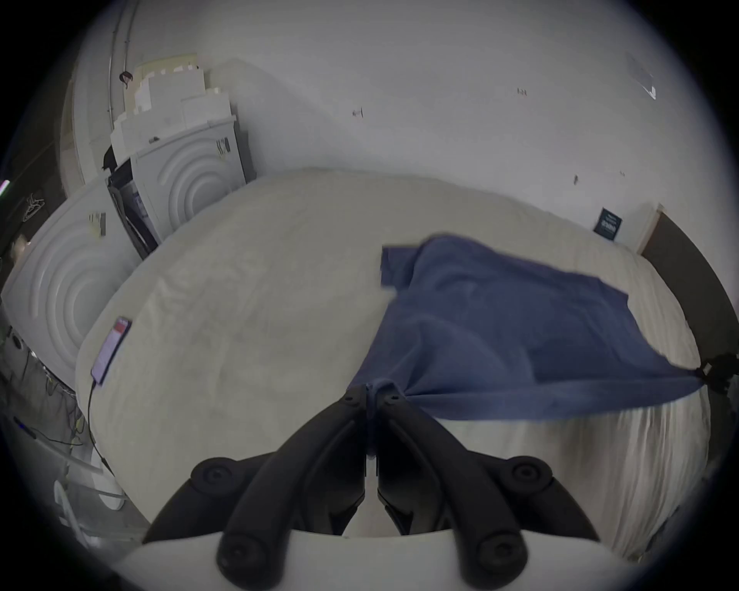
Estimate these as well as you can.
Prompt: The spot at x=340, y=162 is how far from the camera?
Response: Roughly 87.3cm.

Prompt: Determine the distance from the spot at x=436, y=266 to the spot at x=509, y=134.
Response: Roughly 76.7cm.

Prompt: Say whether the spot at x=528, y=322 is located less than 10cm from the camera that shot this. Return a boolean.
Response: False

